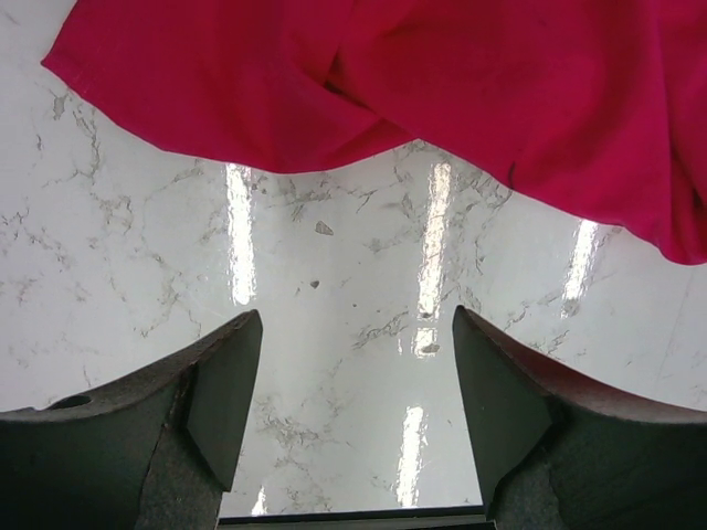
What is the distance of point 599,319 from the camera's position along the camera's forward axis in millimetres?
281

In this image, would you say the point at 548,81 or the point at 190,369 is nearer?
the point at 190,369

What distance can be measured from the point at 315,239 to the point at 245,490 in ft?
0.63

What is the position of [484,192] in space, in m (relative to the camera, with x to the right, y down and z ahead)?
(0.070, -0.042, 0.244)

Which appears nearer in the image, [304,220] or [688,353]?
[304,220]

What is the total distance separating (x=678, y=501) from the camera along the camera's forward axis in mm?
49

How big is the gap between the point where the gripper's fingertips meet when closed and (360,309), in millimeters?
113

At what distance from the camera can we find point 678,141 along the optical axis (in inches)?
8.32

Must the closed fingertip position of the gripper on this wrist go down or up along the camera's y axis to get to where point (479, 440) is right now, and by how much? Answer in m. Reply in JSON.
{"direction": "down", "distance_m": 0.029}

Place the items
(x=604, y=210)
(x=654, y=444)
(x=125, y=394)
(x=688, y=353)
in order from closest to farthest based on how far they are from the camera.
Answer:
(x=654, y=444) → (x=125, y=394) → (x=604, y=210) → (x=688, y=353)

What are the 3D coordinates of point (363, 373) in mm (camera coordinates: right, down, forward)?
(3, 69, 278)

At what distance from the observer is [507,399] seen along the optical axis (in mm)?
95

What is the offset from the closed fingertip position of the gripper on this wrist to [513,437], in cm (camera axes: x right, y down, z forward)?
(3.4, 1.8, -5.8)

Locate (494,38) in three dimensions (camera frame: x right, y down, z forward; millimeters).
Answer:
(63, -107, 202)

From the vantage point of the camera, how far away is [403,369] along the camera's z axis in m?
0.28

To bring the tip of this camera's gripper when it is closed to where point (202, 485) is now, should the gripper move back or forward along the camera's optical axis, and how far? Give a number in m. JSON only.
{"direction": "back", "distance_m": 0.054}

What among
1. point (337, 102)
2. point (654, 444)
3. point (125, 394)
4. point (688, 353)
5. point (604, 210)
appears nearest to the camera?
point (654, 444)

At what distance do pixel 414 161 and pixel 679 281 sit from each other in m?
0.19

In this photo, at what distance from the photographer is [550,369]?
0.304ft

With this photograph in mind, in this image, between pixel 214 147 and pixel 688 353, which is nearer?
pixel 214 147

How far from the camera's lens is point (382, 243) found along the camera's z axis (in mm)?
249

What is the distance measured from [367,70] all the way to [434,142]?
1.91 inches

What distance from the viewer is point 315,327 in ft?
0.86

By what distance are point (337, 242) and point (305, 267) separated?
0.02 meters

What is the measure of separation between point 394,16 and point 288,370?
20.5 cm

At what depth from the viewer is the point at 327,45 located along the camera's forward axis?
0.658 ft

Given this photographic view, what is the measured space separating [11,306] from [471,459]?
309mm
